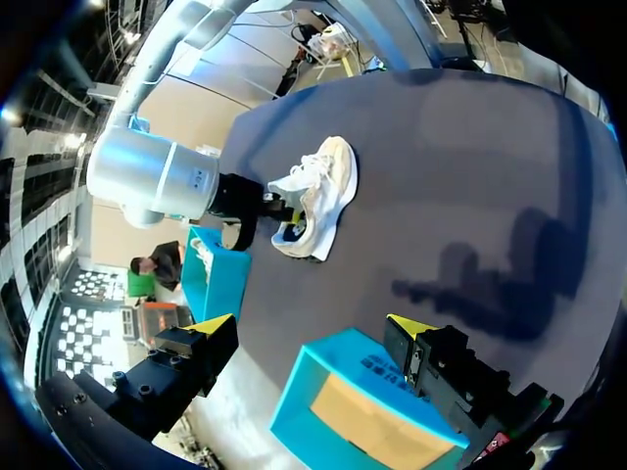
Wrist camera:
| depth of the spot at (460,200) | 283 millimeters |
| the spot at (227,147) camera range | 1010 millimeters |
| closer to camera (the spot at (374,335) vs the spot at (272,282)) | the spot at (374,335) |
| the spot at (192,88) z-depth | 1453 millimeters |
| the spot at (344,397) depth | 365 millimeters |
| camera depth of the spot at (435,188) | 317 millimeters |
